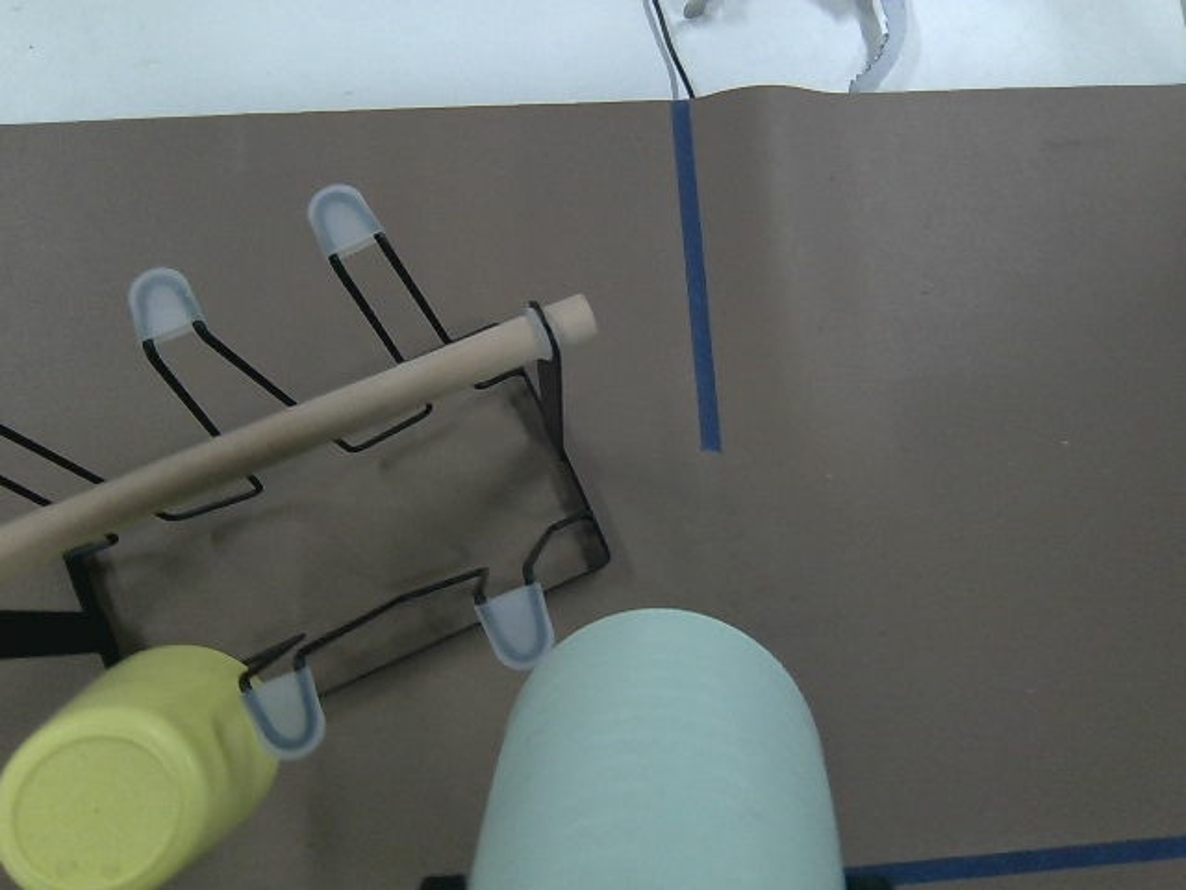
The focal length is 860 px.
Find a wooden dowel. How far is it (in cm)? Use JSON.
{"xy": [280, 436], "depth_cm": 24.2}
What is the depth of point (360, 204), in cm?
28.1
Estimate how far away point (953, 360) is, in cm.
44.6
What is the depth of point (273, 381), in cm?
42.7
